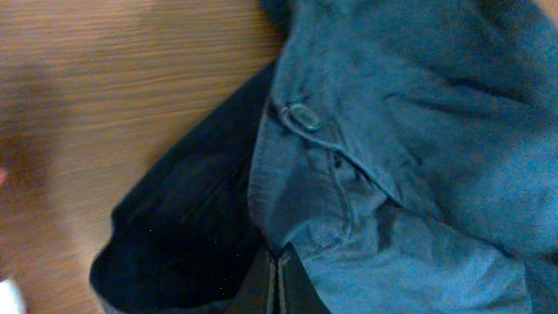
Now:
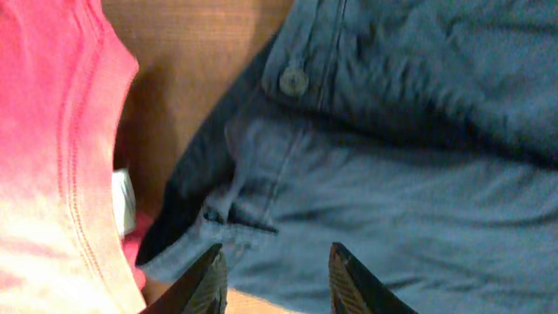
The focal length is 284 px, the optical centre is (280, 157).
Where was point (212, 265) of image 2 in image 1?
on the gripper
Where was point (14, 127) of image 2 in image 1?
out of view
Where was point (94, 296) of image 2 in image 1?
out of view
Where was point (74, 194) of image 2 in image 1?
out of view
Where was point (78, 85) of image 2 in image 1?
out of view
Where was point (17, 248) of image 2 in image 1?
out of view
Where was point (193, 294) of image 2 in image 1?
on the gripper
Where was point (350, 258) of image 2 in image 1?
on the gripper
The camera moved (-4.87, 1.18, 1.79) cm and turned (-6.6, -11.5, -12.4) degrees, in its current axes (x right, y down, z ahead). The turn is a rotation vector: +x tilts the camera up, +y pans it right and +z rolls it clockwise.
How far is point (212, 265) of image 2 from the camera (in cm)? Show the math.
Same point in image 1: it moves with the camera, so can't triangulate
Estimated depth ~ 7.6 cm
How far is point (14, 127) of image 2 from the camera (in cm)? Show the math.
Same point in image 1: out of view, so can't triangulate
Estimated depth ~ 12.9 cm
